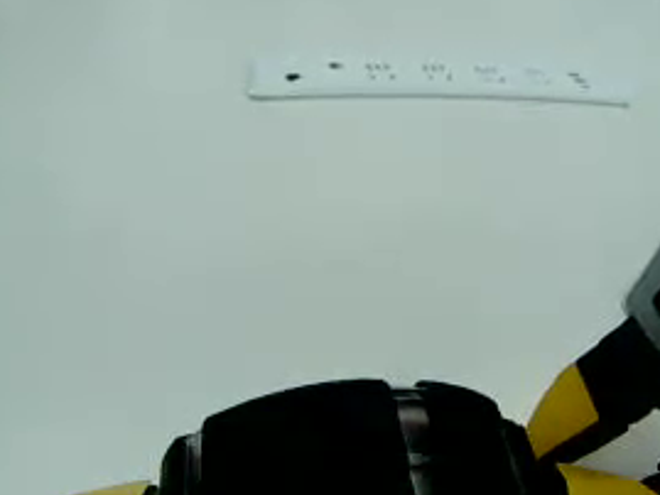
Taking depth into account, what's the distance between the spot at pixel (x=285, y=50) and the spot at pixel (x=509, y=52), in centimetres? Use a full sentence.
The Euclidean distance from the spot at pixel (x=285, y=50) to the spot at pixel (x=509, y=52) measures 18.6 cm.
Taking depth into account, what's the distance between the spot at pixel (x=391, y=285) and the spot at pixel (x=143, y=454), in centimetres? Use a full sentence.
The Euclidean distance from the spot at pixel (x=391, y=285) to the spot at pixel (x=143, y=454) measures 11.8 cm.
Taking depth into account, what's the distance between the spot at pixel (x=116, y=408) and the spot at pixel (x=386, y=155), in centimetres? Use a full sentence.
The Euclidean distance from the spot at pixel (x=116, y=408) to the spot at pixel (x=386, y=155) measures 18.7 cm.
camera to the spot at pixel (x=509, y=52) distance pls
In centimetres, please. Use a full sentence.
The range from the camera to the spot at pixel (x=509, y=52) is 39.6 cm.
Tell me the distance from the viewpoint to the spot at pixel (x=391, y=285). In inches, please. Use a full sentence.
The spot at pixel (x=391, y=285) lies at roughly 8.5 in from the camera.
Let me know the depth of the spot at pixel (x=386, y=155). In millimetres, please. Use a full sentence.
From where the picture was taken, the spot at pixel (x=386, y=155) is about 280 mm away.
